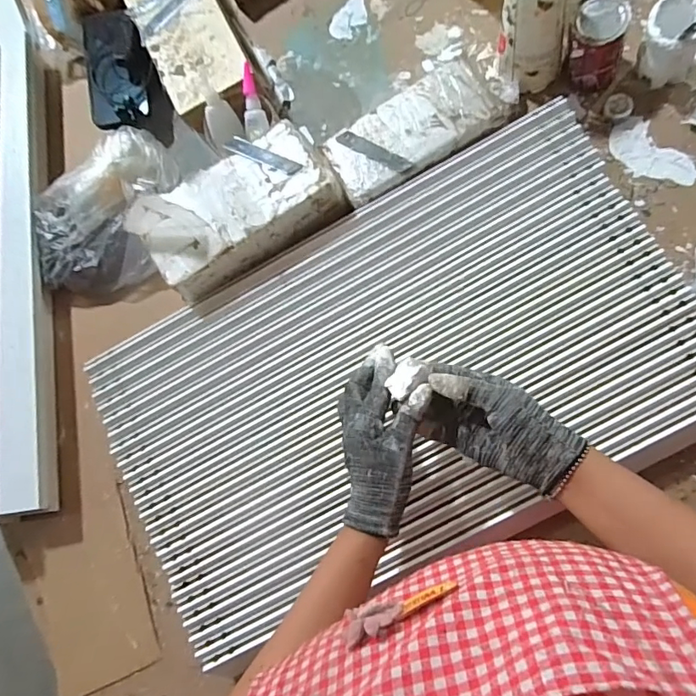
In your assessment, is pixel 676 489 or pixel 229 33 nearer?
pixel 676 489

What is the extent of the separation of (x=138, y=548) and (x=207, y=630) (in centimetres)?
15.6

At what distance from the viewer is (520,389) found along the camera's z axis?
0.408 m

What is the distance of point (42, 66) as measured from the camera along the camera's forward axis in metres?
0.840

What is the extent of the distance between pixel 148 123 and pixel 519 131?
0.514 metres

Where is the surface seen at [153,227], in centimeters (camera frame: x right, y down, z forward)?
(-21.4, -13.0, 61.0)

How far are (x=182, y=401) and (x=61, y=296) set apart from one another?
254mm

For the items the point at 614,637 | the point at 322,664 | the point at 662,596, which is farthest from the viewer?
the point at 322,664

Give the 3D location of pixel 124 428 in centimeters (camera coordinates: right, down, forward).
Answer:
(-26.3, 10.3, 62.2)

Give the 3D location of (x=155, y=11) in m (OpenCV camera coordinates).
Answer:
(-0.243, -0.437, 0.745)

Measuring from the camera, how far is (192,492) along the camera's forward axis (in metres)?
0.590

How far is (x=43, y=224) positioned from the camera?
2.393 ft

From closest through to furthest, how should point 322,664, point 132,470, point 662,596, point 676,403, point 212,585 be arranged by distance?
1. point 662,596
2. point 322,664
3. point 676,403
4. point 212,585
5. point 132,470

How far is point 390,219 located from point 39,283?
1.553 feet

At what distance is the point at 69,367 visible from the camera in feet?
2.364

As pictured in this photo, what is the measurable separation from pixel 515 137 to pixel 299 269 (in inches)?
11.78

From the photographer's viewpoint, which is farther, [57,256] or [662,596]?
[57,256]

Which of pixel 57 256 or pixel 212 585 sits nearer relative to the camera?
pixel 212 585

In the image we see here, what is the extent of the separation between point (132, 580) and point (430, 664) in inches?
20.69

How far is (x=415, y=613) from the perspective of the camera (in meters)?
0.244

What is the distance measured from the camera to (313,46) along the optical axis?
0.758 metres

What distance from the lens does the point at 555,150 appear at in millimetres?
568

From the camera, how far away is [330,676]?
233mm
